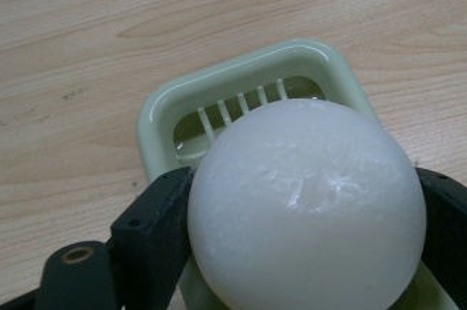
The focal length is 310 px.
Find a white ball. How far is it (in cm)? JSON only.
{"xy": [308, 209], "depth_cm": 6.9}
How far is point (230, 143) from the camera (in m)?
0.079
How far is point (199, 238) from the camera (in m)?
0.076
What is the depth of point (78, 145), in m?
0.143
